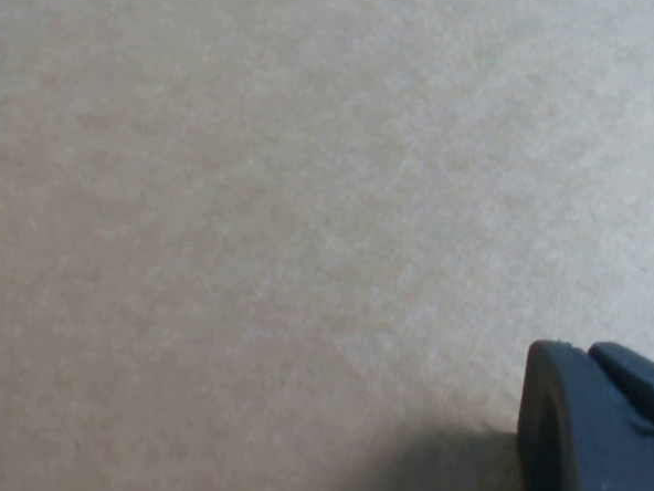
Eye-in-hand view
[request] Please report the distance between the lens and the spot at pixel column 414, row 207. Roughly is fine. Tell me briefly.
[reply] The spot at pixel column 414, row 207 sits about 0.18m away.
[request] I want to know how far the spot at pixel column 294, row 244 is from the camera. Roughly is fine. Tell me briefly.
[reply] I'd say 0.16m.
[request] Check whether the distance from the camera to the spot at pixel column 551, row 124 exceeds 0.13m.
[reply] Yes
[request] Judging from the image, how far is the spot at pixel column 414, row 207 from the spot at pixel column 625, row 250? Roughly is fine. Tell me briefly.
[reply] Estimated: 0.06m.
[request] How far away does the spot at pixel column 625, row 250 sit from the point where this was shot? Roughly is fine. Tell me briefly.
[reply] It's 0.18m away.
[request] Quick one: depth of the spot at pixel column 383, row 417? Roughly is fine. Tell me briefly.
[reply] 0.14m.
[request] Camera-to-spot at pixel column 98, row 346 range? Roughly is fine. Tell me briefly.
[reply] The depth is 0.14m.
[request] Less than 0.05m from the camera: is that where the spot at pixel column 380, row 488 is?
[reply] No
